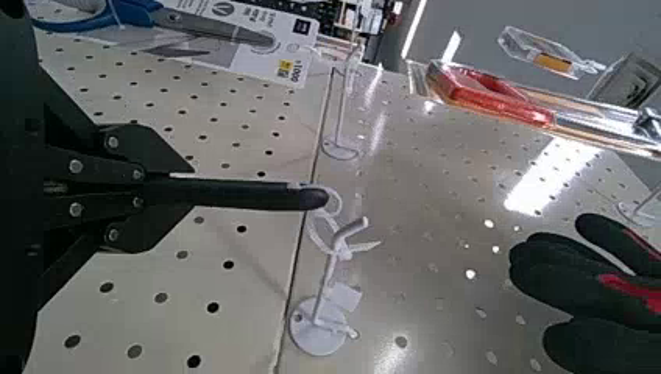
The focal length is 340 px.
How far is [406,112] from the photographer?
0.402m

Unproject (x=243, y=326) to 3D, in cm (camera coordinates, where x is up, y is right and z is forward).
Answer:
(-7.6, -4.8, 18.4)

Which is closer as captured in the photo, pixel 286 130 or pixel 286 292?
pixel 286 292

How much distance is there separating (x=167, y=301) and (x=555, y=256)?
19.7cm

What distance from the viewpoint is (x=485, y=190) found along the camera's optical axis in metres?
0.325

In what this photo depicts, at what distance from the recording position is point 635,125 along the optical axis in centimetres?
30.6

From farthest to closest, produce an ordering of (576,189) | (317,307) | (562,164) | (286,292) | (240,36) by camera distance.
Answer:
(562,164) > (576,189) > (240,36) > (286,292) > (317,307)

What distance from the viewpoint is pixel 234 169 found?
27.0 centimetres

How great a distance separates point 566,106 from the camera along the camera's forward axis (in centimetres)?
29.2

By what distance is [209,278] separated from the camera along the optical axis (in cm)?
20.0

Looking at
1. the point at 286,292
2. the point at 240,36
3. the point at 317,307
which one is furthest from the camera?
the point at 240,36

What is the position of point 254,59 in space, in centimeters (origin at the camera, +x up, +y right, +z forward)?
(9.3, -5.5, 24.1)

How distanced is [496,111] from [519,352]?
16.4cm

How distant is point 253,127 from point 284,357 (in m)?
0.207

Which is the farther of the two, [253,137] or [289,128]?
[289,128]

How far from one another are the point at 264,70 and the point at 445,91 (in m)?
0.137

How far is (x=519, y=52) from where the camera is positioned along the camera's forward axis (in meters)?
0.377

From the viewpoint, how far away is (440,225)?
27.7cm

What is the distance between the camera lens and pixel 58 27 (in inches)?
8.77

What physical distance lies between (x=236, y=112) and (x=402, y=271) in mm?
213

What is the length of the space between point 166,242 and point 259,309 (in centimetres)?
7.4

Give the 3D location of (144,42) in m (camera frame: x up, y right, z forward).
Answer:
(0.102, -0.130, 0.231)

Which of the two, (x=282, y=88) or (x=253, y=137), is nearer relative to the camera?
(x=253, y=137)
